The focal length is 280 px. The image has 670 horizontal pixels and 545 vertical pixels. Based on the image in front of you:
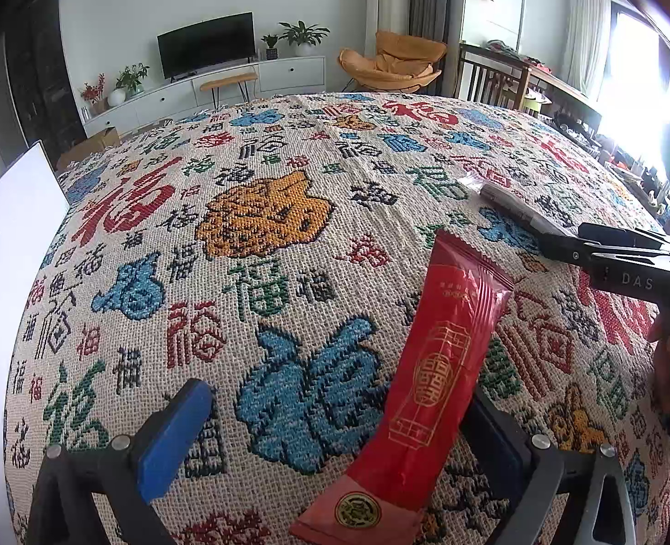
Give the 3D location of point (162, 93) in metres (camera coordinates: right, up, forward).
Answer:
(-1.496, 1.638, 1.777)

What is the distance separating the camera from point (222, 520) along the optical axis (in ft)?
0.225

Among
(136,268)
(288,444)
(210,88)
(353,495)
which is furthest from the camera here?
(210,88)

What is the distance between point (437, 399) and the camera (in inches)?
3.03

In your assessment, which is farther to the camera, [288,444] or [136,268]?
[136,268]

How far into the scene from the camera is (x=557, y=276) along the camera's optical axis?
0.152 m

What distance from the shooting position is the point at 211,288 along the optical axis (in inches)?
5.61

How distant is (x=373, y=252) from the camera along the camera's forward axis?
16.1cm

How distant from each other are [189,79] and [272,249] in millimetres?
2643

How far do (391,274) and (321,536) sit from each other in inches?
4.96

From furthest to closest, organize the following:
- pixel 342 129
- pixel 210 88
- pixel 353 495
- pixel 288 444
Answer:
pixel 210 88 → pixel 342 129 → pixel 288 444 → pixel 353 495

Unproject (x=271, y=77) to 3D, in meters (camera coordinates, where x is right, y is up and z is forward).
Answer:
(-0.533, 1.731, 2.007)

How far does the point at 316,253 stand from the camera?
0.519 ft

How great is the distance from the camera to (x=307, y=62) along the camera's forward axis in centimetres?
199.3

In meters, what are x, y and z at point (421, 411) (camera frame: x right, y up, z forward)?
(0.027, -0.042, 0.076)

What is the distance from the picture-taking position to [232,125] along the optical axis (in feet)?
1.044

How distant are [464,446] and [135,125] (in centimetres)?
299.1

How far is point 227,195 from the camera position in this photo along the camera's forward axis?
7.93 inches

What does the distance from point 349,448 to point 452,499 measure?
0.047 meters

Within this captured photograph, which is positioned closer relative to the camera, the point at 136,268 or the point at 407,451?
the point at 407,451

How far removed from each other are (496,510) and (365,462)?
6.7 centimetres

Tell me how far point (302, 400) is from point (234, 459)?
1.48 inches

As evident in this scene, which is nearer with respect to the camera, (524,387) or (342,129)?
(524,387)
